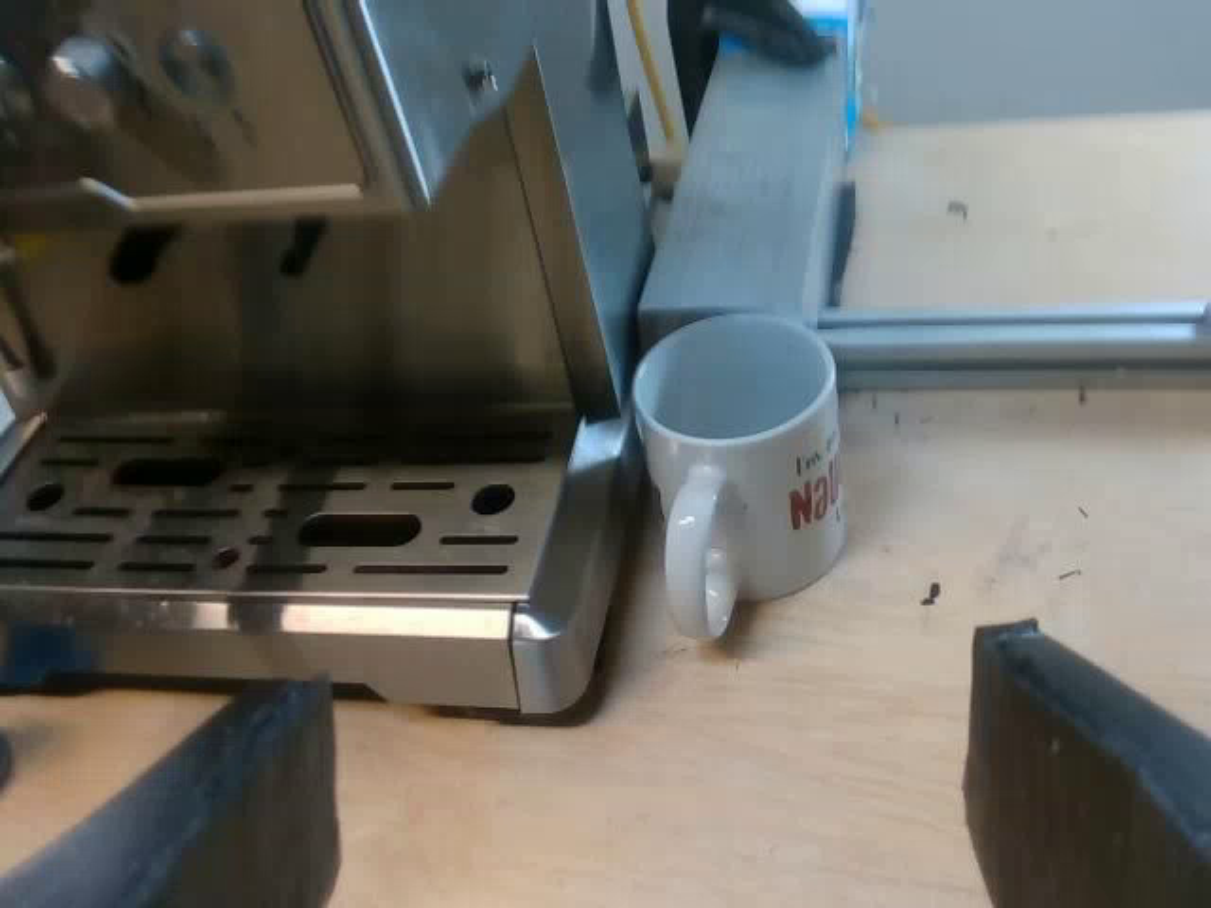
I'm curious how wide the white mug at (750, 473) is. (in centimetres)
7.5cm or so.
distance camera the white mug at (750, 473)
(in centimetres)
Close to 44.0cm.
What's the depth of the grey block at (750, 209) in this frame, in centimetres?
Around 58.1cm.
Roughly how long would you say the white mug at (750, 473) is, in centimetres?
12.1cm.
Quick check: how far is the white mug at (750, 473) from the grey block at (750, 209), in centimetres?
Roughly 19.4cm.
